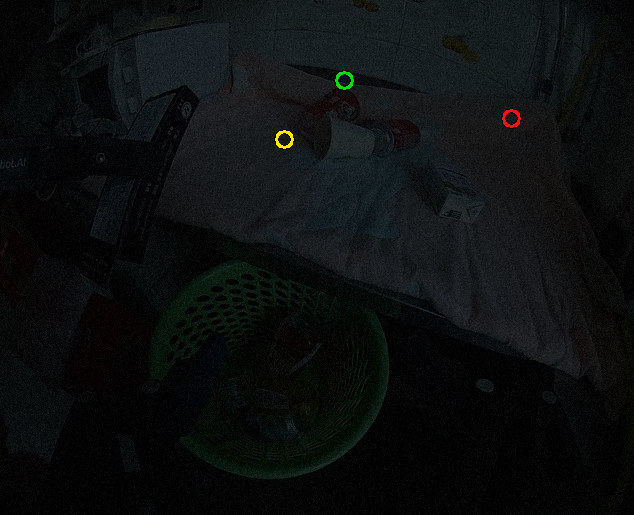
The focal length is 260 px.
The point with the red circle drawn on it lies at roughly 15 inches from the camera.
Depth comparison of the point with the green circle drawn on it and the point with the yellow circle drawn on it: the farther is the point with the green circle drawn on it.
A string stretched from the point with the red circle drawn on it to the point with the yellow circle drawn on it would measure 20 inches.
